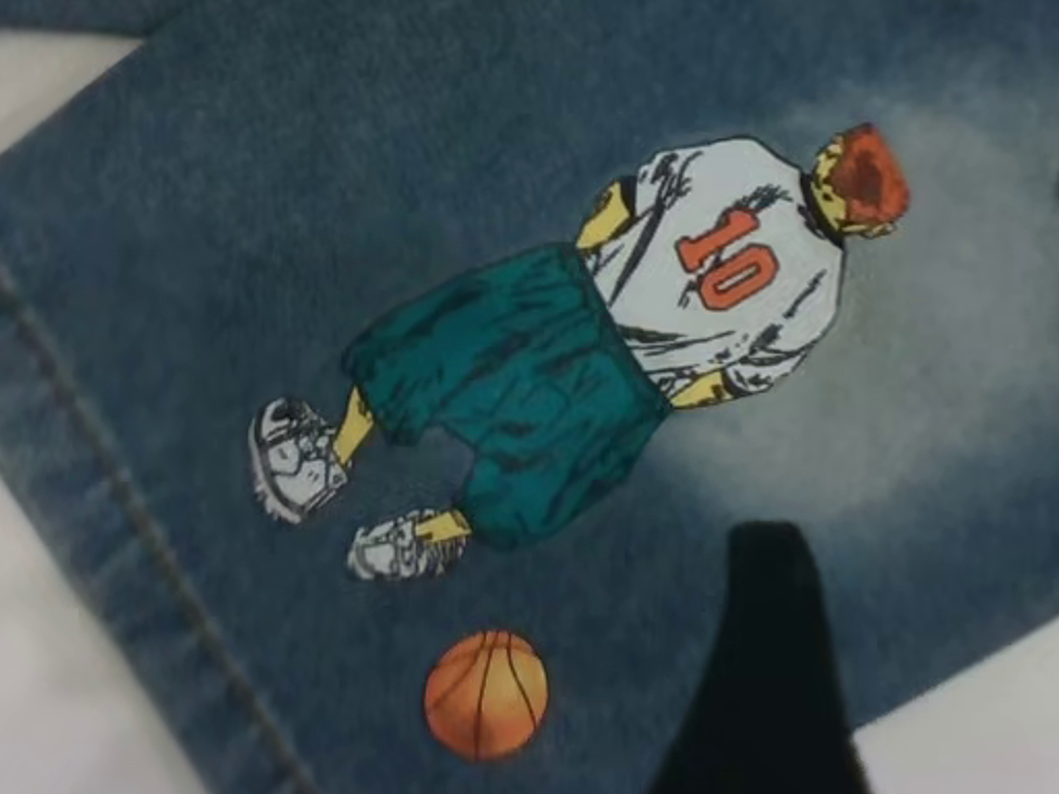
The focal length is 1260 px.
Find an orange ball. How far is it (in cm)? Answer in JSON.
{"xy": [485, 693], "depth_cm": 26.4}
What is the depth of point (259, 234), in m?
0.260
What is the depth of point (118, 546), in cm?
25.7
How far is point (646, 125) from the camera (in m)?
0.272
